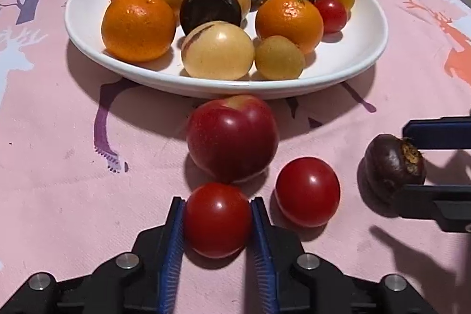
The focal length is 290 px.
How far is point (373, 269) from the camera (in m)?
0.111
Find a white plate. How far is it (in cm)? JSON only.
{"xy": [340, 59], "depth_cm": 18.9}
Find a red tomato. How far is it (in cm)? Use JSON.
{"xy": [309, 192], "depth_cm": 11.1}
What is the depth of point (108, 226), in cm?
12.3
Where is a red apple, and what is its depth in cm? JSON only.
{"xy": [232, 134], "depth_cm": 11.5}
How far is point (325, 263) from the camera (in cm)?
7.4
